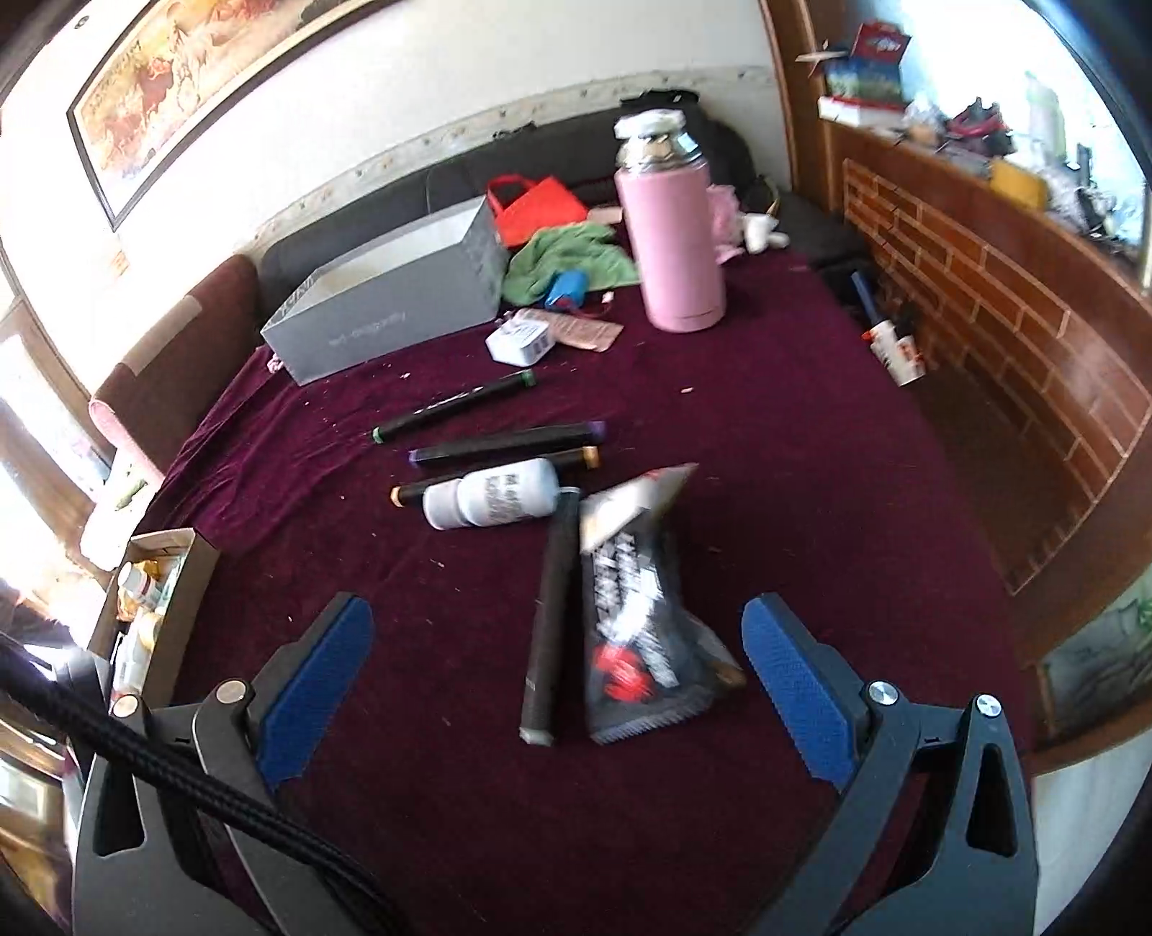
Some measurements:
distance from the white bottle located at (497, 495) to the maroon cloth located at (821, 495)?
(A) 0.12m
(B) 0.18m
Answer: B
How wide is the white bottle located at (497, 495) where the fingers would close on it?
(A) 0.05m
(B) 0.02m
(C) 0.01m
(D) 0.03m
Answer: D
